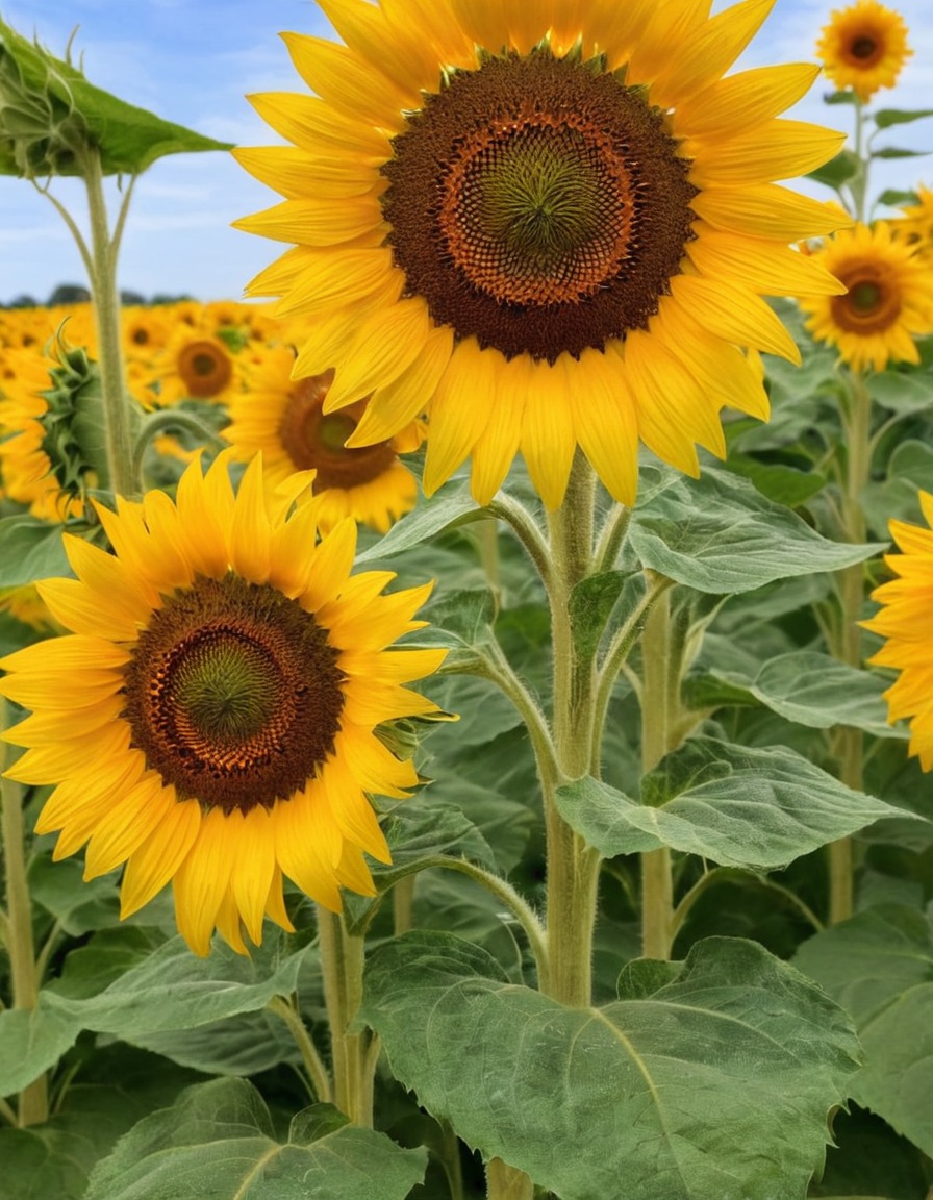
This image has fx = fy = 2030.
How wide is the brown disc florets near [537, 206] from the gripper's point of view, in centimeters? Just about 14.8 cm.
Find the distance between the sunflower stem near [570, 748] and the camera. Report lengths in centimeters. Somewhere near 107.2 cm.
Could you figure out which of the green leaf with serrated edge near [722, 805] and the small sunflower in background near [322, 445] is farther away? The farther one is the small sunflower in background.
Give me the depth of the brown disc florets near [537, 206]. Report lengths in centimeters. Estimated at 97.8 cm.
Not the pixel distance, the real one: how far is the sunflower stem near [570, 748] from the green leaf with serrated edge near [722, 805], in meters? About 0.089 m apart.
